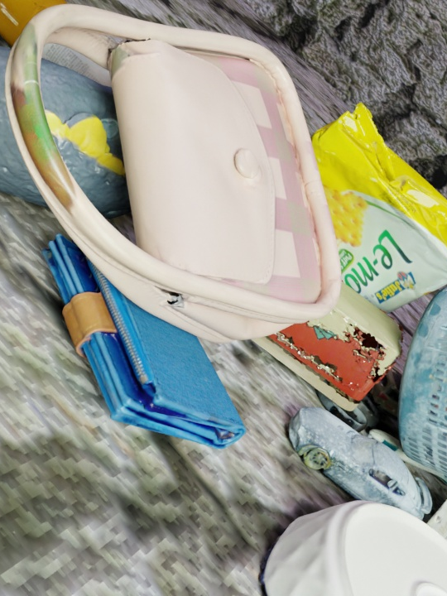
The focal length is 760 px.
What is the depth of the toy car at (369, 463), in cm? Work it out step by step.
Edges: (291, 418), (430, 511)
True size ≈ 12.1 cm
Size in the image = √((430 − 291)² + (511 − 418)²) = 167 px
Depth = focal length × true size / size in the image = 760 × 12.1 / 167 = 55.1 cm
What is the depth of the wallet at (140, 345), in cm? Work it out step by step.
Edges: (55, 236), (237, 440)
True size ≈ 16.3 cm
Size in the image = √((237 − 55)² + (440 − 236)²) = 273 px
Depth = focal length × true size / size in the image = 760 × 16.3 / 273 = 45.4 cm
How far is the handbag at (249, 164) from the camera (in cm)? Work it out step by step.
Edges: (198, 29), (200, 338)
True size ≈ 17.7 cm
Size in the image = √((200 − 198)² + (338 − 29)²) = 309 px
Depth = focal length × true size / size in the image = 760 × 17.7 / 309 = 43.5 cm
